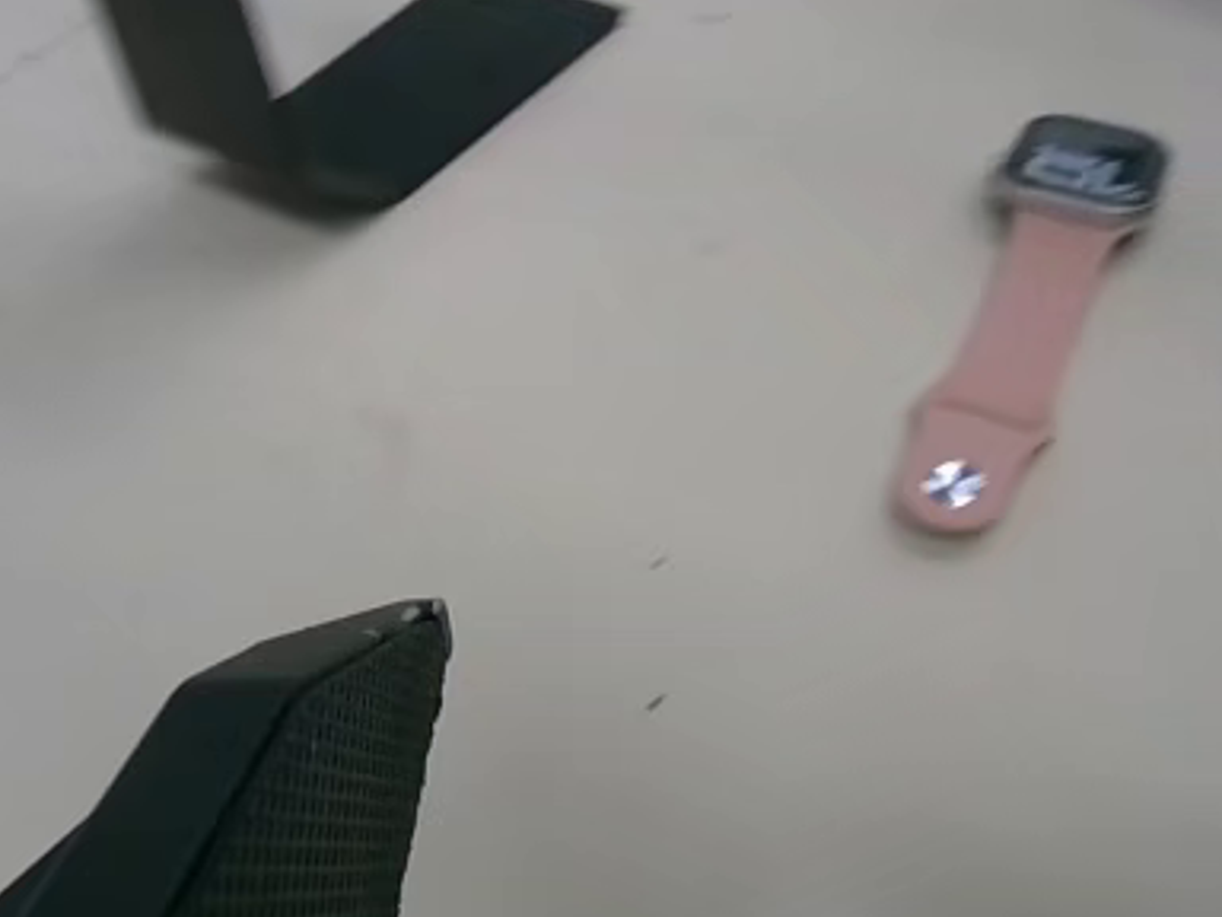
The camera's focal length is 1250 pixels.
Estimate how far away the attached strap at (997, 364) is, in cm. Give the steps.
True size ~ 2.1 cm
Opposite edges: (963, 347), (1057, 394)
Apparent size = sqrt((1057 - 963)**2 + (394 - 347)**2) = 105 px
Depth = focal length * true size / apparent size = 1250 * 2.1 / 105 = 25.0 cm
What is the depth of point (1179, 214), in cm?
28.4
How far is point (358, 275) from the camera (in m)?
0.277
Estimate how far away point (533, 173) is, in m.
0.301
